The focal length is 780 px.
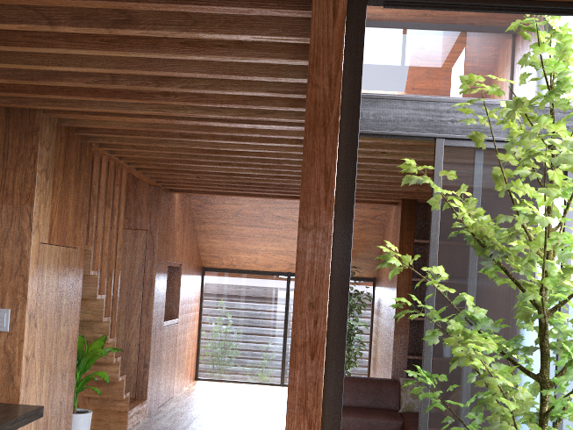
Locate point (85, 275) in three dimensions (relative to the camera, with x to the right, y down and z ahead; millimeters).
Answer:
(-1484, 451, 5715)

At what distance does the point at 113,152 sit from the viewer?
19.2ft

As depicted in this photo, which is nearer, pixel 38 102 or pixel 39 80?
pixel 39 80

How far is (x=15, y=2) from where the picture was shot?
8.58 feet

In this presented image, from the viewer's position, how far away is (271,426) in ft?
24.8

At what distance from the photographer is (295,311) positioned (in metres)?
2.21

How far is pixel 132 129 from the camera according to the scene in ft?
15.7

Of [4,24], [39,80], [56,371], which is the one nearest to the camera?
[4,24]

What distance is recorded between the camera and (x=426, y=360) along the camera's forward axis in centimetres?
424

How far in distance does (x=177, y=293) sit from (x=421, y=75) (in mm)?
5389

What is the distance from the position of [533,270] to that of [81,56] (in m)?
2.10

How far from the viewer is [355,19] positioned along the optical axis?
2337 mm

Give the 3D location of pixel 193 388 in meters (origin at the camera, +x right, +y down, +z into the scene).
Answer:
(-1.18, 2.20, 9.78)

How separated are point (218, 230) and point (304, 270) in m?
7.78

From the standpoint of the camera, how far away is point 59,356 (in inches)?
194

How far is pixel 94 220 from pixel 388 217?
14.3 feet

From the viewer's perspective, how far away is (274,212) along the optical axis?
31.3 ft

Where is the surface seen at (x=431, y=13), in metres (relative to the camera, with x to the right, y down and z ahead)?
(0.81, -1.13, 4.43)

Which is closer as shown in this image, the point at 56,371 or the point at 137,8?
the point at 137,8

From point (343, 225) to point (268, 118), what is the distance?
79.9 inches

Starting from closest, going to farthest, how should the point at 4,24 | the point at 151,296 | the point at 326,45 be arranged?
1. the point at 326,45
2. the point at 4,24
3. the point at 151,296

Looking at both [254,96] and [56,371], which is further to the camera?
[56,371]

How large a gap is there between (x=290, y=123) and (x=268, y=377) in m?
6.75
